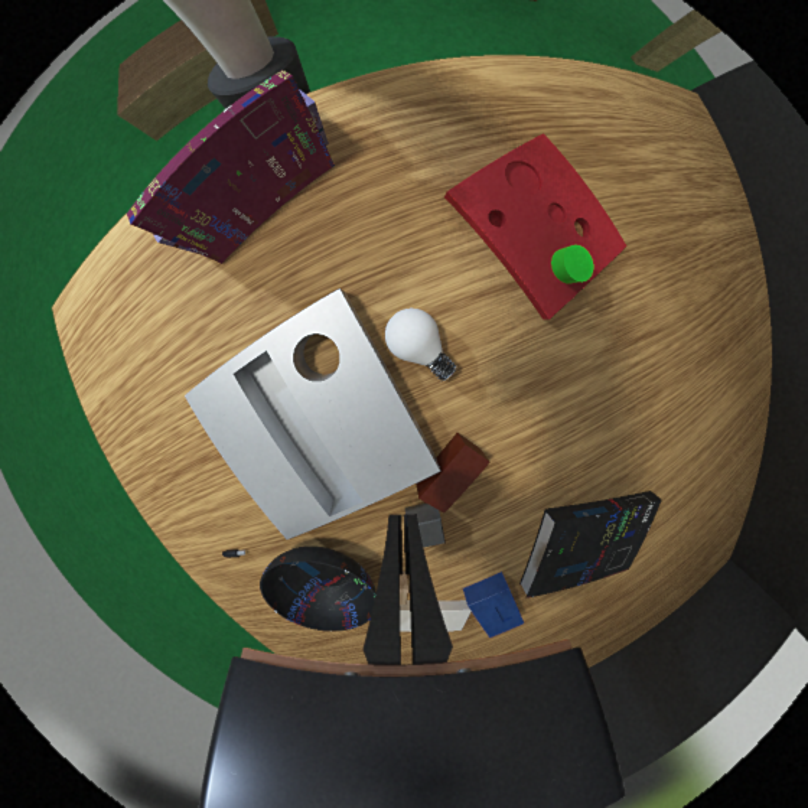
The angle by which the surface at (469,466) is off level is 0 deg.
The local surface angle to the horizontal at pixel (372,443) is 0 deg.
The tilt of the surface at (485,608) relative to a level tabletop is 1 deg.
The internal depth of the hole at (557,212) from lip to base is 0.004m.
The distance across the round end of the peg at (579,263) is 0.029m.
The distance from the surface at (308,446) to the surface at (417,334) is 0.128m.
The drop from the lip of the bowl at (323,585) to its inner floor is 0.043m.
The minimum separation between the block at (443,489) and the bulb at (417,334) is 0.050m.
